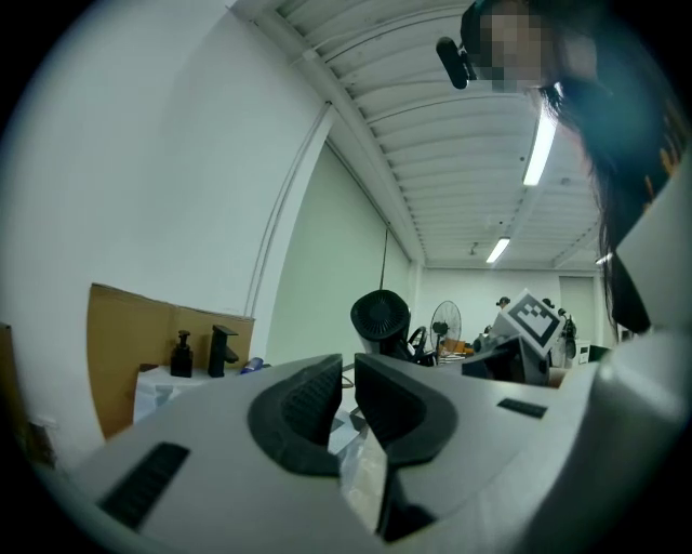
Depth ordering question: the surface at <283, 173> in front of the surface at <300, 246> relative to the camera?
Yep

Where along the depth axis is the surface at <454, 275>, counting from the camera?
Roughly 12.8ft

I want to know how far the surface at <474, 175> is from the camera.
Roughly 5.1ft

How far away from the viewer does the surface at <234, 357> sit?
Roughly 1.2ft

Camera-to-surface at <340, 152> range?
Roughly 4.6ft

